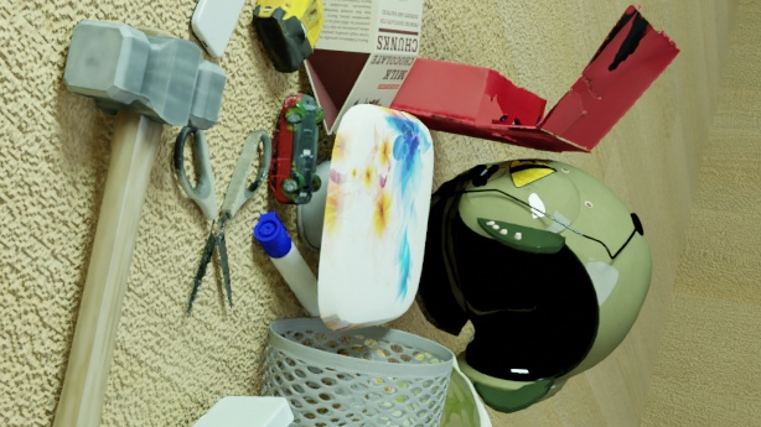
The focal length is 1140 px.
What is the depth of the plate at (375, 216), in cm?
96.0
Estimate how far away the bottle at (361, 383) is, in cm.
109.7
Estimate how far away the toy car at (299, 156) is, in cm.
93.0
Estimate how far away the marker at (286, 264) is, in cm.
97.5
